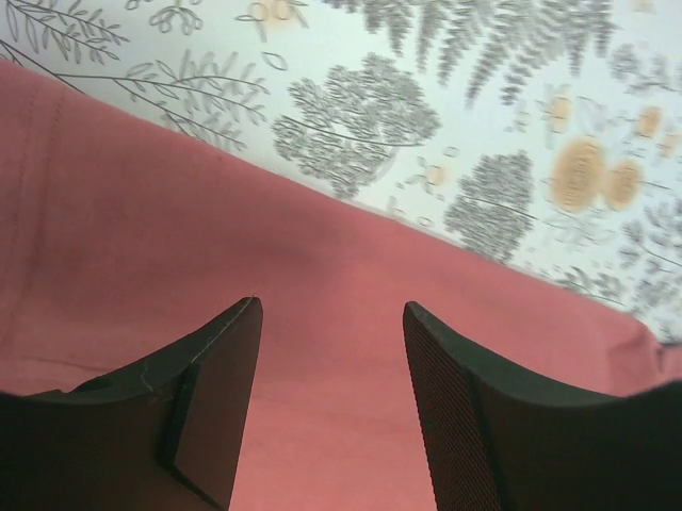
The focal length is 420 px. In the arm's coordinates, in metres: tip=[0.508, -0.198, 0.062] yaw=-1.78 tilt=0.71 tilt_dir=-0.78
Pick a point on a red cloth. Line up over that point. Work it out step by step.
Red cloth: pixel (139, 229)
Where the gripper would land: (292, 276)
Gap right in the picture ≈ -0.058 m
Gap up in the picture ≈ 0.028 m
Picture right, in the arm's axes = (cos(yaw), sin(yaw)) = (cos(-1.78), sin(-1.78)) = (-0.208, -0.978)
Picture up, in the arm's axes = (-sin(yaw), cos(yaw)) = (0.978, -0.208)
Move = gap right × picture right + gap up × picture up = -0.058 × (-0.208, -0.978) + 0.028 × (0.978, -0.208) = (0.039, 0.051) m
Goal = tip + move = (0.508, -0.198) + (0.039, 0.051) = (0.547, -0.147) m
Length of the move = √(0.039² + 0.051²) = 0.064 m
Lined up before the move (within 0.02 m)? 0.064 ≥ 0.02, so no
